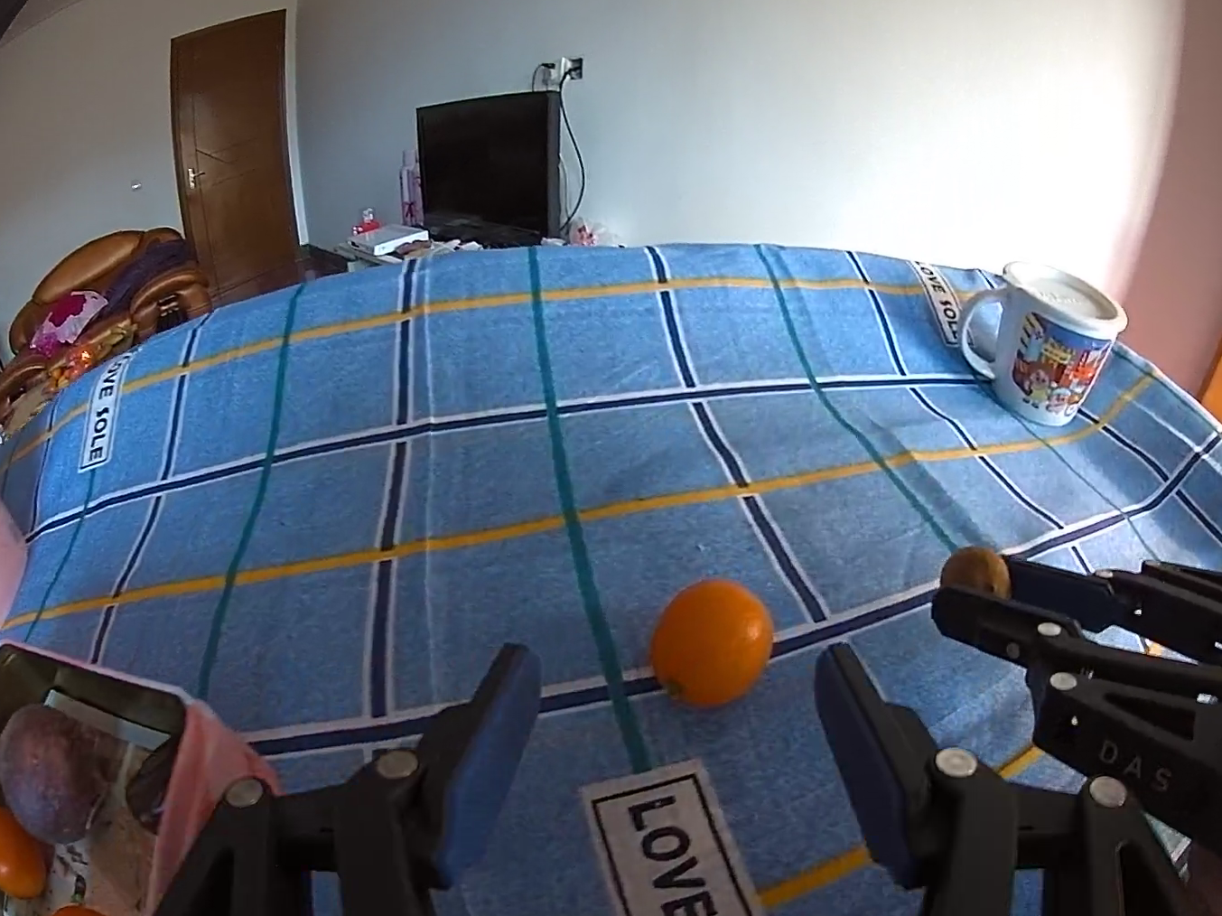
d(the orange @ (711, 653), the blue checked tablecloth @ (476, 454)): 16 cm
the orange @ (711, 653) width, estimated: 3 cm
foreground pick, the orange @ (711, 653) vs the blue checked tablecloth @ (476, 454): the orange
